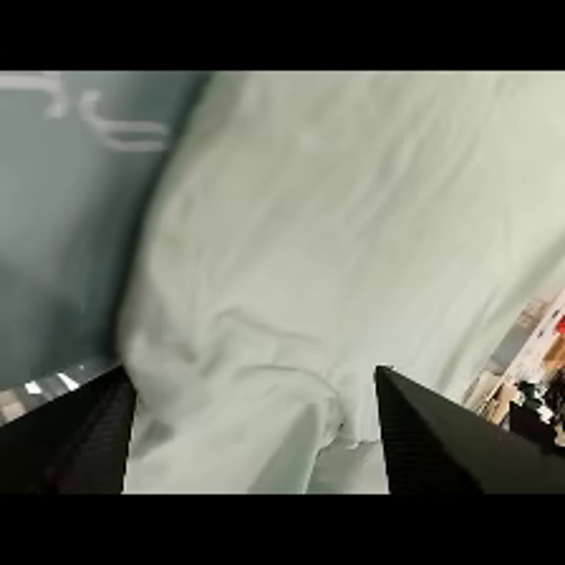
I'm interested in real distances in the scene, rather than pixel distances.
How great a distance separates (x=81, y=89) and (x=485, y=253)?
0.353 metres

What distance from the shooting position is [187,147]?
0.518 ft

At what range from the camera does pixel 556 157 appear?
16.70 inches

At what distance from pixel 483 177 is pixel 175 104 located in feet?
0.792

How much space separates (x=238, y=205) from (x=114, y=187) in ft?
0.166

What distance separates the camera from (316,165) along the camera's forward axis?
0.210 m

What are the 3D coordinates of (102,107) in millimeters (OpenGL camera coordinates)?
(-35, 40, -132)

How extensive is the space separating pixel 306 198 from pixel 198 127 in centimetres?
6.8

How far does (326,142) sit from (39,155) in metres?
0.109

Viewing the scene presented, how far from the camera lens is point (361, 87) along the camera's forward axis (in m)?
0.205

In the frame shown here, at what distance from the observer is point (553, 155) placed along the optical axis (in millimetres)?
416

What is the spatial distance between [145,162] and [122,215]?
1.5 cm

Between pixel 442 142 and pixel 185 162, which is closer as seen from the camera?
pixel 185 162

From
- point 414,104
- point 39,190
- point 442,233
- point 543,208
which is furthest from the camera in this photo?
point 543,208

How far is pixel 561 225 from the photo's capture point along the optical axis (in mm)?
546

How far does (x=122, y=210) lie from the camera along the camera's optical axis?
152 millimetres

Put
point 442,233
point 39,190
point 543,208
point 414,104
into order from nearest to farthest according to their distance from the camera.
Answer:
point 39,190 → point 414,104 → point 442,233 → point 543,208

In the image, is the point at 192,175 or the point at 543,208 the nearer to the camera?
the point at 192,175

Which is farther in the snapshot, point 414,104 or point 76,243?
point 414,104

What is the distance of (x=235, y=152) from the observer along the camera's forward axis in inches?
6.87

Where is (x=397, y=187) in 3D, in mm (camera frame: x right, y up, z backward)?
(59, 46, -267)

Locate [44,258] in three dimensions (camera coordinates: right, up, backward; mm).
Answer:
(-51, 8, -141)

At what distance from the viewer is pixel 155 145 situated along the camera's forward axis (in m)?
0.149
